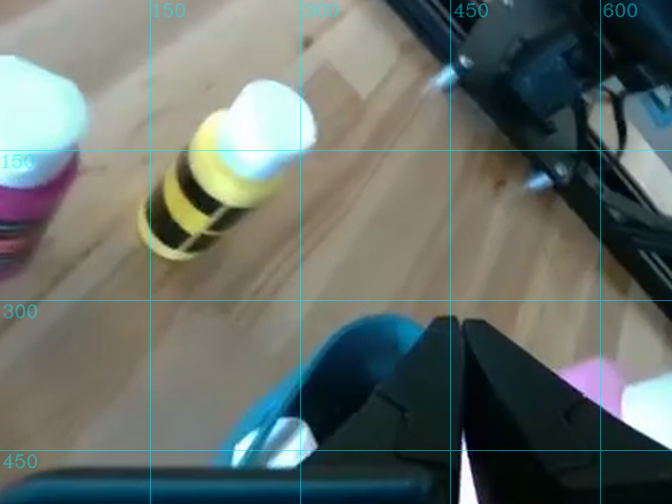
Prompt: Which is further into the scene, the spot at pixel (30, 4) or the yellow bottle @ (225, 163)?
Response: spot at pixel (30, 4)

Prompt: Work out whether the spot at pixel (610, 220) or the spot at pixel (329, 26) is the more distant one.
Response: spot at pixel (610, 220)

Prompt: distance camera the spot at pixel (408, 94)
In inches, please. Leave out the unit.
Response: 15.5

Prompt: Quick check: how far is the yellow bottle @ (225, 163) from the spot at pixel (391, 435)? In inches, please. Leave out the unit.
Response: 6.0

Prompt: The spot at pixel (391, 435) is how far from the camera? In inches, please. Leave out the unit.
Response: 2.5

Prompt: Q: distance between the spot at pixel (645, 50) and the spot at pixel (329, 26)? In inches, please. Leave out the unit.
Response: 7.8

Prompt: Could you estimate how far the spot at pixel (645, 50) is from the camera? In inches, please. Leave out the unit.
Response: 13.5

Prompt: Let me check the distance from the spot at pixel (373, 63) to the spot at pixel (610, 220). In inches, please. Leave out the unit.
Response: 8.9

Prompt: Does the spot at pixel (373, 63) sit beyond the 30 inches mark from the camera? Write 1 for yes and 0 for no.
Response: 0

